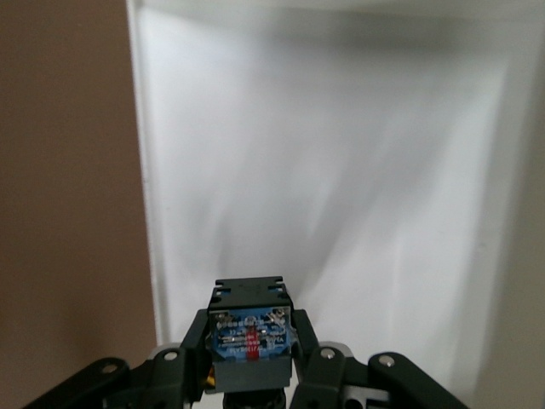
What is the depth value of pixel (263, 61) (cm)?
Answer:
15.9 cm
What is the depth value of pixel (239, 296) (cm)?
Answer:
14.5 cm
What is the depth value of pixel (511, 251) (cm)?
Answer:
21.0 cm
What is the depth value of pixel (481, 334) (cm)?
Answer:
22.5 cm
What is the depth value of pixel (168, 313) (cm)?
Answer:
19.1 cm
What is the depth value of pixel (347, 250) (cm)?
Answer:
19.2 cm
